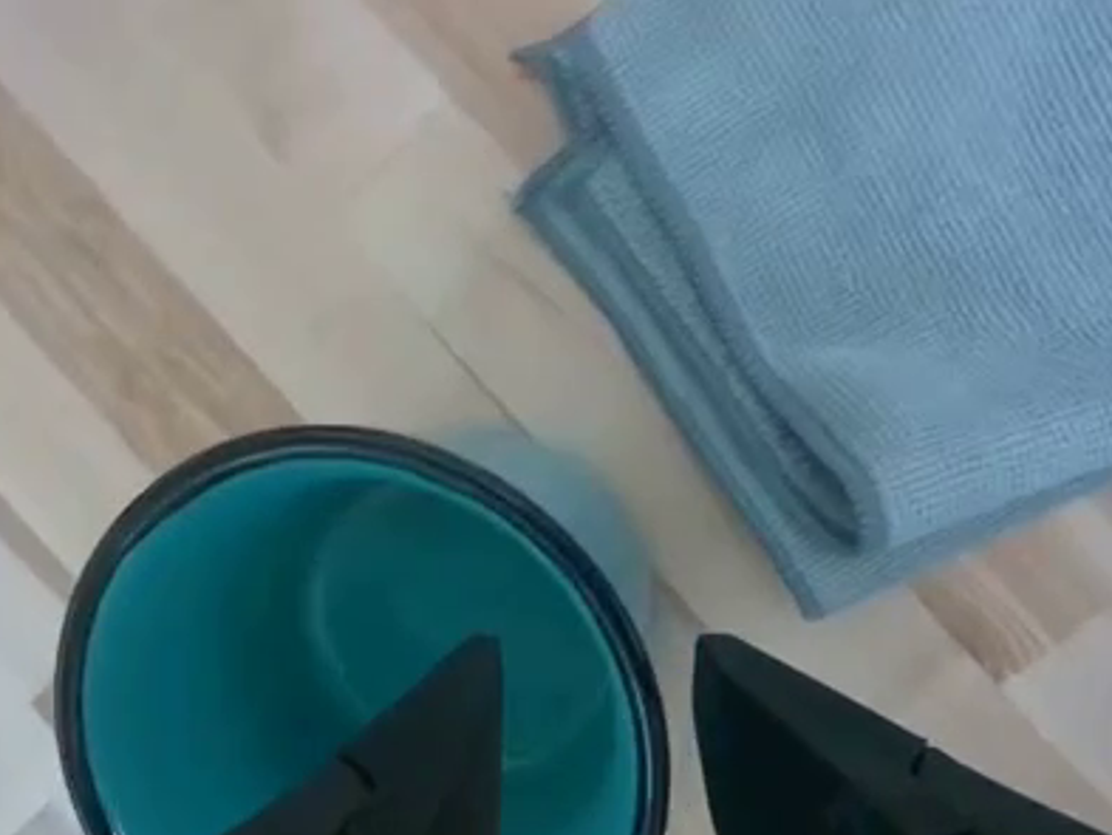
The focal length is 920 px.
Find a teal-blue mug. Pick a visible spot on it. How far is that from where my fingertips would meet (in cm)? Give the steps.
Where the fingertips would meet: pixel (598, 666), depth ~ 10.9 cm
Teal-blue mug: pixel (332, 547), depth ~ 24.9 cm
Forward = object depth - fingertip depth = 24.9 - 10.9 = 14.0 cm
Right of the fingertips ~ -5.8 cm
Down from the fingertips ~ -0.8 cm
Distance = sqrt(forward**2 + right**2 + down**2) = sqrt(14.0**2 + (-5.8)**2 + (-0.8)**2) = 15.2 cm
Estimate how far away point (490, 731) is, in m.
0.090
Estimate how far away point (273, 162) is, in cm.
24.4
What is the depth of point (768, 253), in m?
0.206
